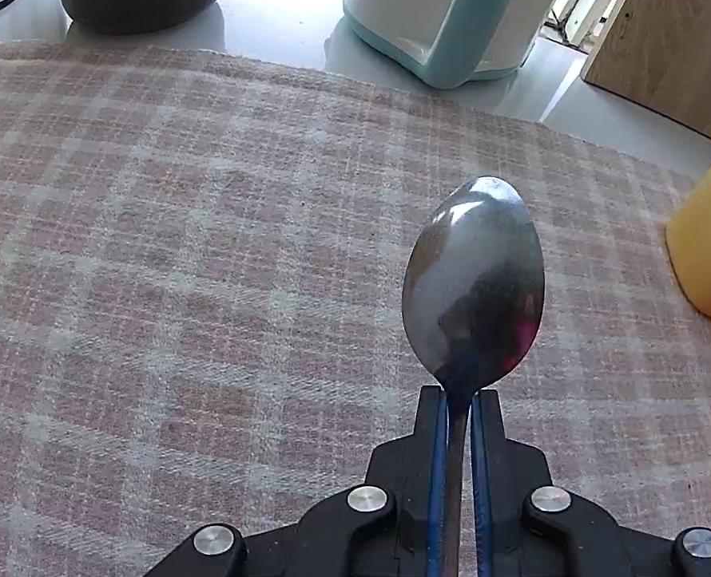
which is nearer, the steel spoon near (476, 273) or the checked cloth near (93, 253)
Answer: The steel spoon, it seems.
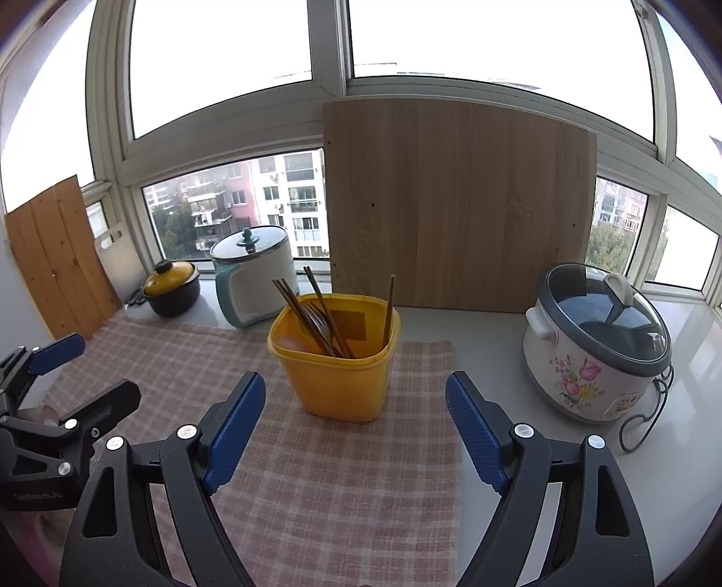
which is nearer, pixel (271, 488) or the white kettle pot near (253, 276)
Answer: Pixel (271, 488), it seems.
